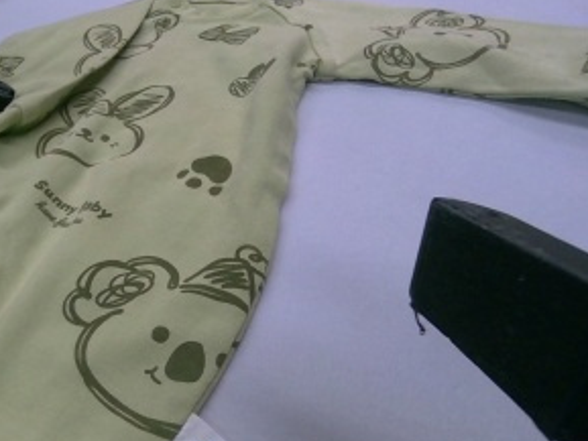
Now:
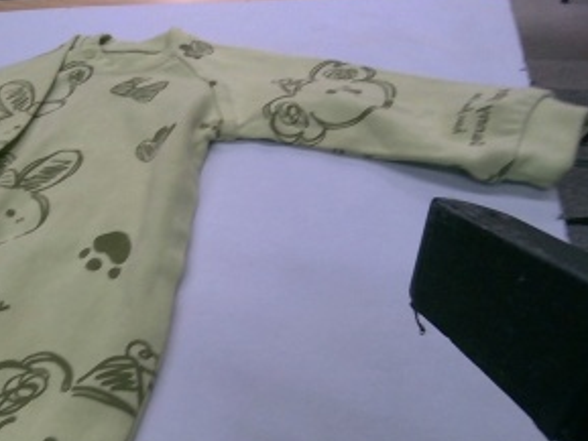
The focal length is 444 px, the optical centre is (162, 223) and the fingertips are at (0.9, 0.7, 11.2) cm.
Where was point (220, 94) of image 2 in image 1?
[316, 37]
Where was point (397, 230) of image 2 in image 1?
[517, 162]
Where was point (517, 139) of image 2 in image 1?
out of view
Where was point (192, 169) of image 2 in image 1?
[291, 101]
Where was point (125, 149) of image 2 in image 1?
[217, 86]
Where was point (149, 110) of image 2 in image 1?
[242, 52]
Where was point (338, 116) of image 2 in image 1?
[448, 56]
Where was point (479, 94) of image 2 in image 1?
out of view
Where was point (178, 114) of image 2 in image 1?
[275, 52]
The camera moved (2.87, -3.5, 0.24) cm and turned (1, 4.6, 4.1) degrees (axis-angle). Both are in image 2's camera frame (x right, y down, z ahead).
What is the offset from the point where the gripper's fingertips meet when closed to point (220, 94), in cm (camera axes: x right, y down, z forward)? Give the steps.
In image 1: (316, 37)
Lens distortion: small
Corrected for the turn = (316, 37) rotated by (-1, -4.6, -4.1) degrees = (263, 41)
Parallax in y = 41 − 94 = -53 px
Pixels from centre = 41 − 223 = -182 px
Depth = (focal length × move down − pixels from centre × move ahead) / parallax = (444 × (-3.5) − (-182) × 0.24) / (-53) = (-1554 − (-43.68)) / (-53) = -1510.32 / (-53) = 28.5 cm
Right of the camera = (x − centre x) × depth / focal length = (220 − 162) × 28.5 / 444 = 3.7 cm
Down from the camera = (y − centre y) × depth / focal length = (94 − 223) × 28.5 / 444 = -8.3 cm
Offset = (right, down, depth) − fingertips = (3.7, -8.3, 28.5) − (0.9, 0.7, 11.2) = (2.8, -9.0, 17.3) cm
Between the fingers? no
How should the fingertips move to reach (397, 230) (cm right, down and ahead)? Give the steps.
In image 1: (517, 162)
Lens distortion: small
Corrected for the turn = (517, 162) rotated by (-1, -4.6, -4.1) degrees = (457, 151)
Parallax in y = 151 − 230 = -79 px
Pixels from centre = 151 − 223 = -72 px
Depth = (focal length × move down − pixels from centre × move ahead) / parallax = (444 × (-3.5) − (-72) × 0.24) / (-79) = (-1554 − (-17.28)) / (-79) = -1536.72 / (-79) = 19.5 cm
Right of the camera = (x − centre x) × depth / focal length = (397 − 162) × 19.5 / 444 = 10.3 cm
Down from the camera = (y − centre y) × depth / focal length = (230 − 223) × 19.5 / 444 = 0.3 cm
Offset = (right, down, depth) − fingertips = (10.3, 0.3, 19.5) − (0.9, 0.7, 11.2) = (9.4, -0.4, 8.3) cm
Between the fingers? no
